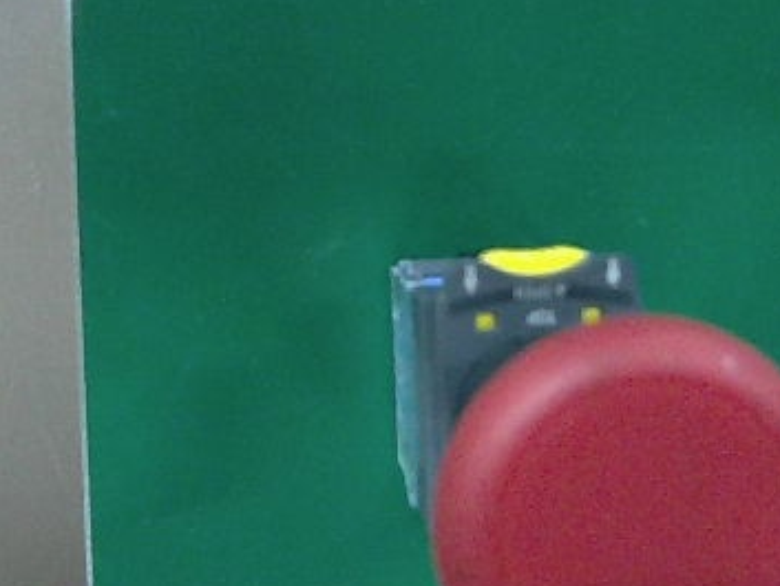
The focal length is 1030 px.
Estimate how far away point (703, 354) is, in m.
0.105
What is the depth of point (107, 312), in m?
0.158
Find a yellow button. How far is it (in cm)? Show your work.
Location: (513, 262)
Endpoints: (487, 263), (586, 259)
Span in pixels = √((586 - 487)² + (263 - 259)²) = 99 px
Physical span ≈ 1.5 cm
Distance from the camera = focal length · physical span / span in pixels = 1030 · 1.5 / 99 = 15.6 cm
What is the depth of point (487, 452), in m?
0.106
